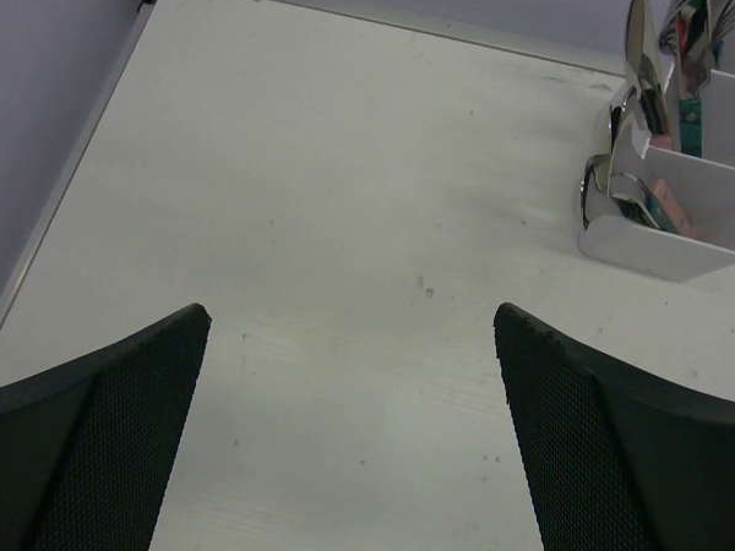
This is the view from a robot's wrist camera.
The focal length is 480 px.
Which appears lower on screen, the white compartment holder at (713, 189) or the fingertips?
The fingertips
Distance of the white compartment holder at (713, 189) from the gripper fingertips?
Roughly 31.4 cm
